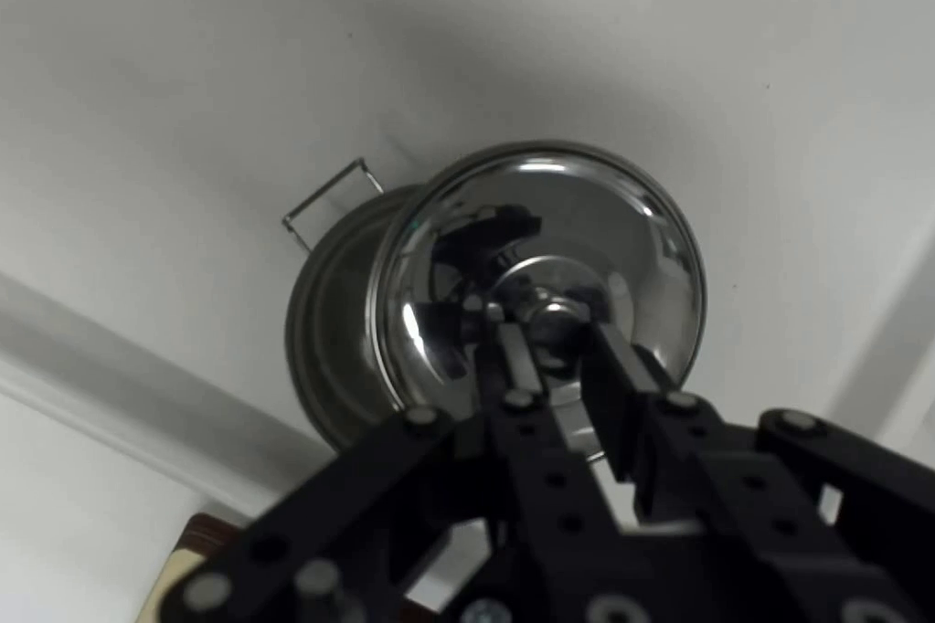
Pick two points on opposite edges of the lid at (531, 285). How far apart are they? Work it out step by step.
True size ≈ 9.6 cm
Edge pixels: (381, 246), (701, 330)
Size in pixels = √((701 - 381)² + (330 - 246)²) = 331 px
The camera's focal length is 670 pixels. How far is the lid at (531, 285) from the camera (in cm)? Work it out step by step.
Depth = focal length · true size / size in pixels = 670 · 9.6 / 331 = 19.4 cm
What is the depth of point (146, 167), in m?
0.23
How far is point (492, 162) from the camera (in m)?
0.18
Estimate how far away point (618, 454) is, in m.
0.14
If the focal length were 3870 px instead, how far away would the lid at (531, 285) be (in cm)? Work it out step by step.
Depth = focal length · true size / size in pixels = 3870 · 9.6 / 331 = 112.2 cm
